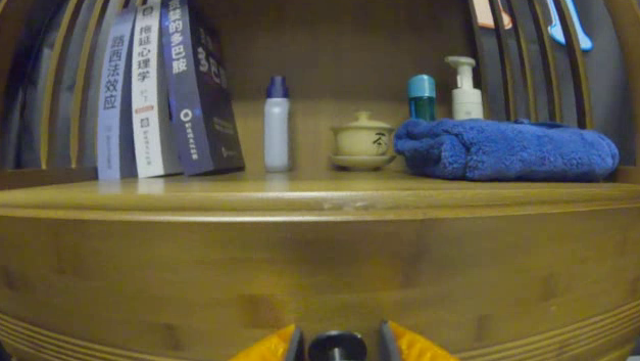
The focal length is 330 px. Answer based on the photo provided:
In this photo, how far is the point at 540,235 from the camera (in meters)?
0.133

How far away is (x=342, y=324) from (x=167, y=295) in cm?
7.9

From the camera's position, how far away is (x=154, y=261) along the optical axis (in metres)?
0.129

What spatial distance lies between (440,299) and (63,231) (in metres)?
0.184

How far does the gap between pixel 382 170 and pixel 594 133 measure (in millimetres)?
247

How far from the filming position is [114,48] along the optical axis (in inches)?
12.41

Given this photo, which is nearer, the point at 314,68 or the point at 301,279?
the point at 301,279

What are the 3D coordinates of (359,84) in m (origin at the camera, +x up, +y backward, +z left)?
(0.170, -0.493, -0.059)

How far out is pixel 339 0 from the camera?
1.589 ft

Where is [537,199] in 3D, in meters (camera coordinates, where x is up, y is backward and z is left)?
(-0.009, -0.142, -0.108)

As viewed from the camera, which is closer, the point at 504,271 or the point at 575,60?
the point at 504,271

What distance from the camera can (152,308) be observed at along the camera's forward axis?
13.0 centimetres

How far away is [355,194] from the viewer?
142 millimetres

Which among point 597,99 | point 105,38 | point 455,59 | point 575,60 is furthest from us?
point 597,99

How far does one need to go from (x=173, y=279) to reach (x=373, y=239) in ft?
0.289

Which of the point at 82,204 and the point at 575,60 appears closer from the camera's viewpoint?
the point at 82,204

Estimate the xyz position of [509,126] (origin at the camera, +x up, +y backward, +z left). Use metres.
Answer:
(0.047, -0.211, -0.135)

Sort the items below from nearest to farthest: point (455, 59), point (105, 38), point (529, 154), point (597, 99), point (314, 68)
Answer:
point (529, 154), point (105, 38), point (455, 59), point (314, 68), point (597, 99)

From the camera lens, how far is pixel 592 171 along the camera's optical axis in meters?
0.198

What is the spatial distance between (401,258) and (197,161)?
0.867 ft

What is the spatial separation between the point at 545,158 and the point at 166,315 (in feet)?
0.842

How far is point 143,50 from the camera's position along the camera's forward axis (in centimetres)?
32.1

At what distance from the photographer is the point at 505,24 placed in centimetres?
38.9
